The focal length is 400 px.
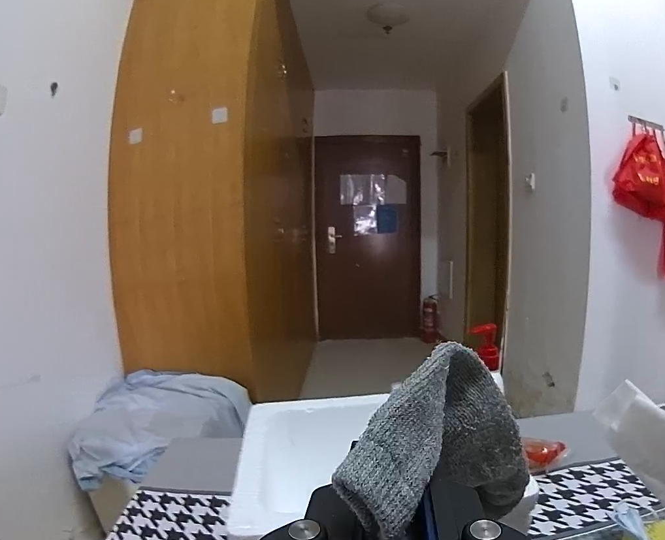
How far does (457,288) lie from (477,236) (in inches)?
21.09

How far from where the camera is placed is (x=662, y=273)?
125.1cm

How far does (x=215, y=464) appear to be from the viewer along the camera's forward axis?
1.678 feet

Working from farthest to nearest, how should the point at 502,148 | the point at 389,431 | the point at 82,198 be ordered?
the point at 502,148, the point at 82,198, the point at 389,431

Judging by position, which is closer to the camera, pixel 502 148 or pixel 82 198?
pixel 82 198

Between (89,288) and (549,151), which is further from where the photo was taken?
(549,151)

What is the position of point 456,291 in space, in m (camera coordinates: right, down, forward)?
(1.005, 0.162, 3.174)

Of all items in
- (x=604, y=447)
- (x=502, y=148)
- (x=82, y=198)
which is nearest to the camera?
(x=604, y=447)

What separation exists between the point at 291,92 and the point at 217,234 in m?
1.428

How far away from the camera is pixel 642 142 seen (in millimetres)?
1169

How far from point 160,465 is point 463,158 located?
2.940 metres

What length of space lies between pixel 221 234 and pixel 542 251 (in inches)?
54.60

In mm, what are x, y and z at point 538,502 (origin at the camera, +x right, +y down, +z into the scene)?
(236, 264, 363)

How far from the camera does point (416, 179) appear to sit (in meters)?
3.870

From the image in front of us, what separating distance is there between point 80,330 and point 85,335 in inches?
1.38

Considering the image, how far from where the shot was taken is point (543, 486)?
0.390 metres

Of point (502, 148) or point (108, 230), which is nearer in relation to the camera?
point (108, 230)

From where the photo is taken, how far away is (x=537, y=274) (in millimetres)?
1732

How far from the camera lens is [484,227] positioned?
274.7 cm

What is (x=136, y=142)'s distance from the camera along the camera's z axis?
142.3cm

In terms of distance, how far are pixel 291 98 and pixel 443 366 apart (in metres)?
2.658

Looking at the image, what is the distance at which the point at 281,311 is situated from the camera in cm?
216.7

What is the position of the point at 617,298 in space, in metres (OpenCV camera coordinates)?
(1.094, 0.066, 1.275)
